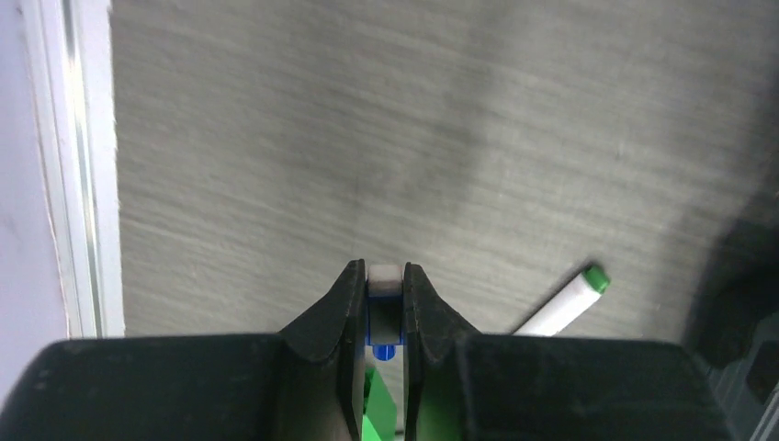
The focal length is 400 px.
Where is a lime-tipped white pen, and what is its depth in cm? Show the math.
Pixel: (582, 291)
Edge pixels: (554, 297), (574, 319)
Span in pixels = √((574 - 554)² + (319 - 297)²) = 30 px
True span ≈ 1.4 cm
Distance = focal length · true span / span in pixels = 400 · 1.4 / 30 = 18.7 cm
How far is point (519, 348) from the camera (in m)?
0.034
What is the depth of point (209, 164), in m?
0.186
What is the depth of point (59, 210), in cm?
21.4
